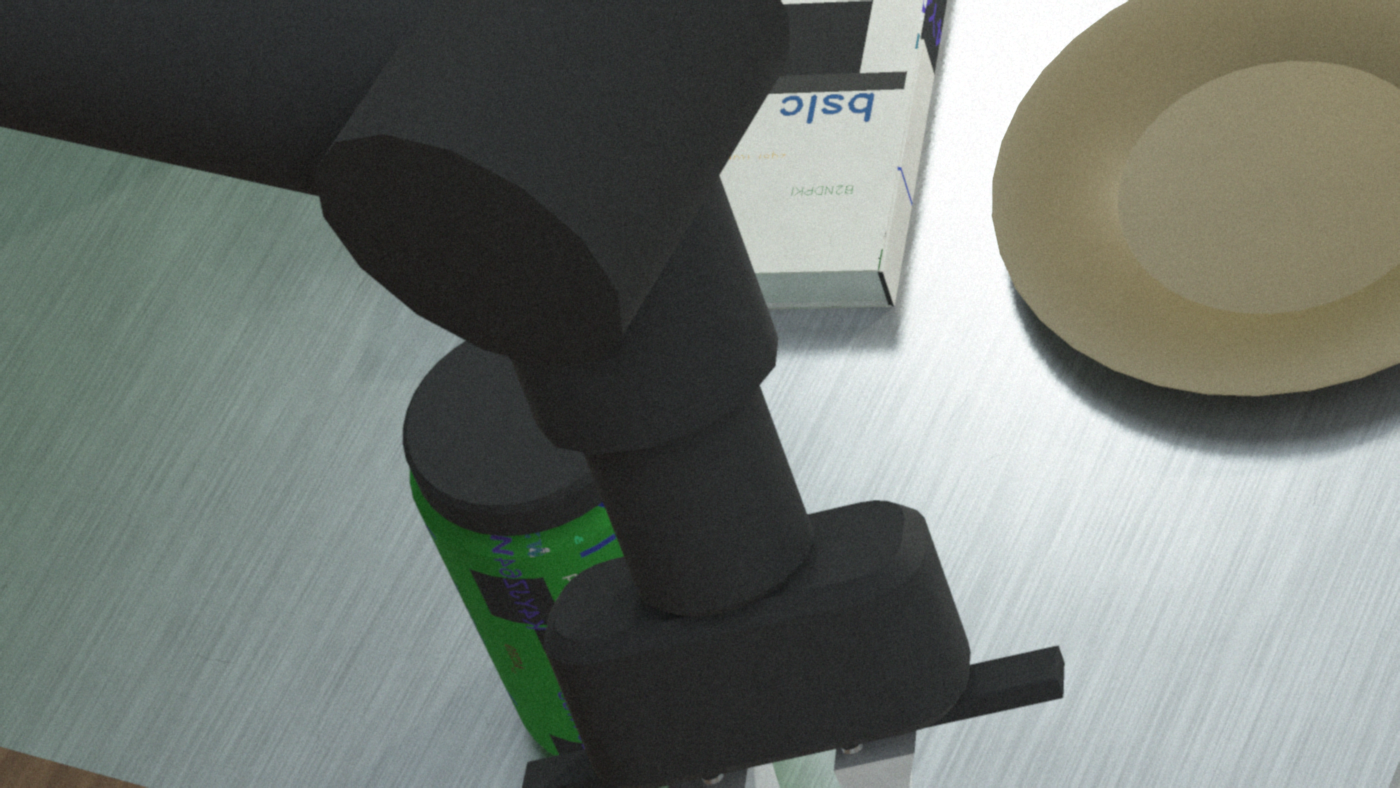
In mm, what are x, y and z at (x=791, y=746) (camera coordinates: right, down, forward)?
(21, 81, 1017)

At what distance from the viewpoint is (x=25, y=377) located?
159.0 cm

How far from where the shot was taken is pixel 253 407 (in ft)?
5.10

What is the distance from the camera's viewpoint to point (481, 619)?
1371mm

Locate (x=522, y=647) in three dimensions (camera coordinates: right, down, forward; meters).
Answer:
(-0.055, 0.078, 1.368)

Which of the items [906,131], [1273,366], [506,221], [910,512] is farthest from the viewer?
[906,131]

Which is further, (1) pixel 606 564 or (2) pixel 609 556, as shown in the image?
(2) pixel 609 556

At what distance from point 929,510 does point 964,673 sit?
1.438 ft

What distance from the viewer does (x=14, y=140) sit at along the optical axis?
166.6cm

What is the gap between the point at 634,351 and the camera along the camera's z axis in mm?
959

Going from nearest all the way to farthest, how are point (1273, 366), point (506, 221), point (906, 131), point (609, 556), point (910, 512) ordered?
point (506, 221), point (910, 512), point (609, 556), point (1273, 366), point (906, 131)

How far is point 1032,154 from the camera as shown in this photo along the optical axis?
4.995ft

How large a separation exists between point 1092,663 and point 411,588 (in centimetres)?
23.8

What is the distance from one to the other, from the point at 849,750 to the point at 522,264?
0.15m

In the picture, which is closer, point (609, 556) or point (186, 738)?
point (609, 556)

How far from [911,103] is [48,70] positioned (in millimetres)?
609

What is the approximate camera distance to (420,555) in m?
1.50

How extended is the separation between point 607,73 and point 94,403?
2.229 ft

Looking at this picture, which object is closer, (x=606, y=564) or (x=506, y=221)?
(x=506, y=221)

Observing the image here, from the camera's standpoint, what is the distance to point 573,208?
91.6 cm

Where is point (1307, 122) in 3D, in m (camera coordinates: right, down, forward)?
(0.208, -0.093, 1.513)

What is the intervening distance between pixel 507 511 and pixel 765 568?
32.4cm

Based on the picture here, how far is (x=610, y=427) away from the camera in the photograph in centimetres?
96.9
